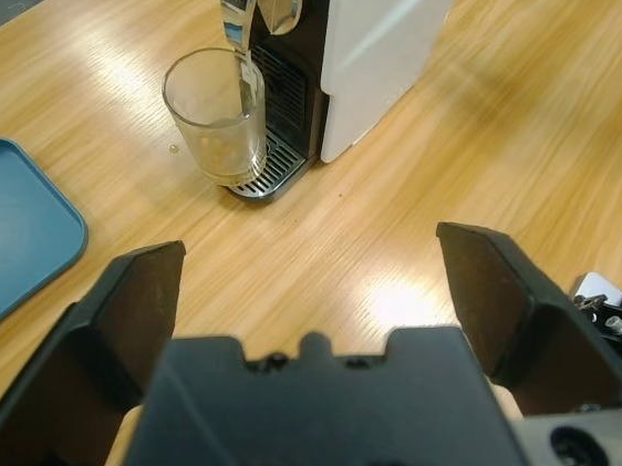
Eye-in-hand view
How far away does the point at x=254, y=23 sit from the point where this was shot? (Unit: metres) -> It's about 0.213 metres away.
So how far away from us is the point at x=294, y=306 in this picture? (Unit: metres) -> Depth: 0.298 metres.
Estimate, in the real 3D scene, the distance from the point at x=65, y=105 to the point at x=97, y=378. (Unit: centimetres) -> Around 39.6 centimetres.
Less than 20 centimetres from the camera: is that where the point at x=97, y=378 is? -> yes
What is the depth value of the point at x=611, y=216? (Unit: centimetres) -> Around 37.1 centimetres.
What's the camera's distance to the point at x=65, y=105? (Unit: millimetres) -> I'd estimate 362 millimetres.
